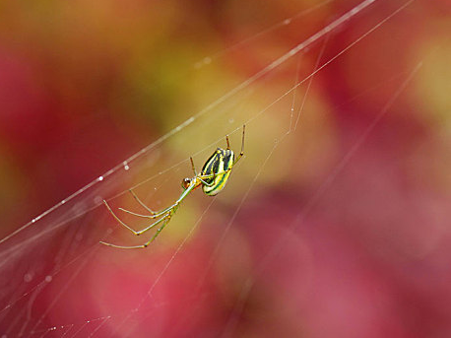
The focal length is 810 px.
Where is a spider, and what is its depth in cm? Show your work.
Position in the image: (203, 179)
Edge pixels: (109, 245), (243, 149)
Apparent size = sqrt((243 - 109)**2 + (245 - 149)**2) = 165 px
Actual size ~ 2.2 cm
Distance = focal length * actual size / apparent size = 810 * 2.2 / 165 = 10.8 cm
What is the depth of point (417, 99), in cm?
12.2
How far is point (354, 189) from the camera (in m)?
0.120
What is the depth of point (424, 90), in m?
0.124
